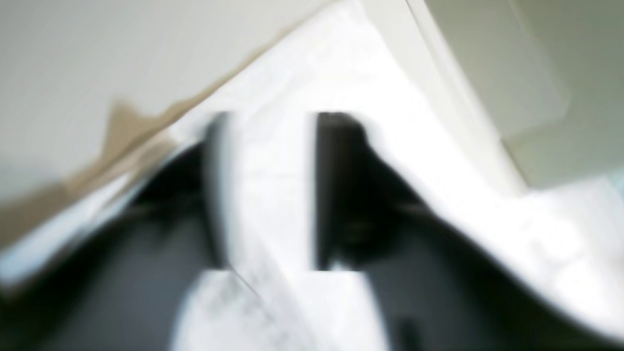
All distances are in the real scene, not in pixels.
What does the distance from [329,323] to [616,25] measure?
0.448 metres

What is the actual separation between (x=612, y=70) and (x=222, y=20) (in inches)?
17.26

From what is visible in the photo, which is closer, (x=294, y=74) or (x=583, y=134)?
(x=294, y=74)

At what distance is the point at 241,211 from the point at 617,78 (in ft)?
1.510

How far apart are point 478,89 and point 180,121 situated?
43.9cm

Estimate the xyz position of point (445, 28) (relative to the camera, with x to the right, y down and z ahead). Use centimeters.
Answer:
(18.2, -20.2, 51.9)

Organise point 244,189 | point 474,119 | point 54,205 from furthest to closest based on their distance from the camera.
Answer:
point 474,119 > point 244,189 > point 54,205

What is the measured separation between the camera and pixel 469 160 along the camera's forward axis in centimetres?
44.1

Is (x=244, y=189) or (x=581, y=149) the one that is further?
(x=581, y=149)

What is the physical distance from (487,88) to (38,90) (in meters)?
0.514

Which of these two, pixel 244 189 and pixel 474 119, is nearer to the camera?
pixel 244 189

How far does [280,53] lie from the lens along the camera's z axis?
0.307m

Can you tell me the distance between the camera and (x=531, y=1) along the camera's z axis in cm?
45.5

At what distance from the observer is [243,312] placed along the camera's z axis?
204 millimetres

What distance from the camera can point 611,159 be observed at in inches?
18.78

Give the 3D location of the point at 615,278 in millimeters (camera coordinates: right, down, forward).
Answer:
(430, 146, 573)

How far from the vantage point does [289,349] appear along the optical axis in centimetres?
21.3

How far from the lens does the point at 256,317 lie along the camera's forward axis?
0.207 metres

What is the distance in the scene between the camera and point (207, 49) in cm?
25.8

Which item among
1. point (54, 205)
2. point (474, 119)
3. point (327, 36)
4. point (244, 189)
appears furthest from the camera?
point (474, 119)

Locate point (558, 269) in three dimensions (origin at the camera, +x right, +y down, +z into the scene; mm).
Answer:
(286, 109, 467)

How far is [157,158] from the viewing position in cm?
20.5

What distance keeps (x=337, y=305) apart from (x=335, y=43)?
0.800ft
